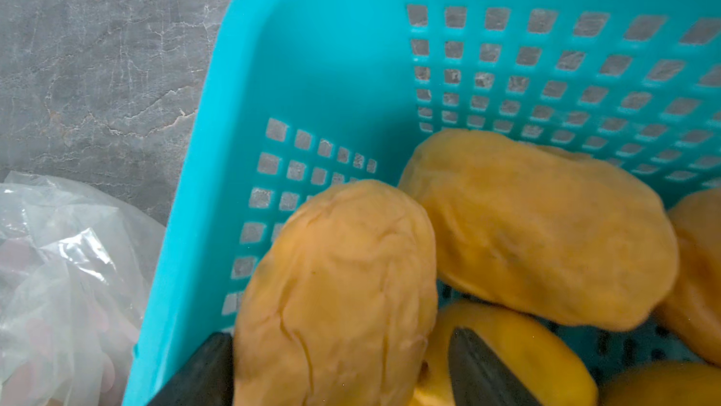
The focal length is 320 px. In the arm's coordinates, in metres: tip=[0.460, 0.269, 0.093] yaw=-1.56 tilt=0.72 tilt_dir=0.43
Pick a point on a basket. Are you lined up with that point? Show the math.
Basket: pixel (590, 17)
Where the gripper would land if lowered straight down: (345, 345)
Gap right in the image ≈ 0.066 m
Gap up in the image ≈ 0.080 m
Image right, in the arm's axes = (cos(yaw), sin(yaw)) = (cos(-1.56), sin(-1.56)) = (0.011, -1.000)
Image up, in the arm's axes = (-sin(yaw), cos(yaw)) = (1.000, 0.011)
Move = gap right * image right + gap up * image up = 0.066 * (0.011, -1.000) + 0.080 * (1.000, 0.011) = (0.081, -0.065) m
New position = tip + move = (0.460, 0.269) + (0.081, -0.065) = (0.541, 0.204) m
Length of the move = sqrt(0.081^2 + (-0.065)^2) = 0.104 m
Lined up (within 0.02 m)? 0.104 >= 0.02, so no
